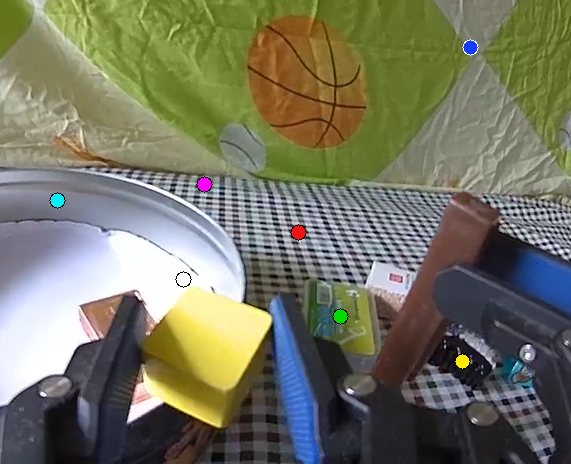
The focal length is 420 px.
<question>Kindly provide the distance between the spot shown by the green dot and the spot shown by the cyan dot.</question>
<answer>23.6 cm</answer>
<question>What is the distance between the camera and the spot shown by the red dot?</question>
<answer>41.9 cm</answer>
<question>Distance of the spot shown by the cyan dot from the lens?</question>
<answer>30.4 cm</answer>
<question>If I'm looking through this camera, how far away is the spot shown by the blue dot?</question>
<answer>48.7 cm</answer>
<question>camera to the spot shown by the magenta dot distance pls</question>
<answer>48.3 cm</answer>
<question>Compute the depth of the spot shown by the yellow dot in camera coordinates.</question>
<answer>25.2 cm</answer>
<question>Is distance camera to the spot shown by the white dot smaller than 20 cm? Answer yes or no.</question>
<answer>no</answer>
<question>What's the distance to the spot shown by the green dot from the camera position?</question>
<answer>26.5 cm</answer>
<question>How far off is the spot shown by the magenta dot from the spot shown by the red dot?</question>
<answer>13.7 cm</answer>
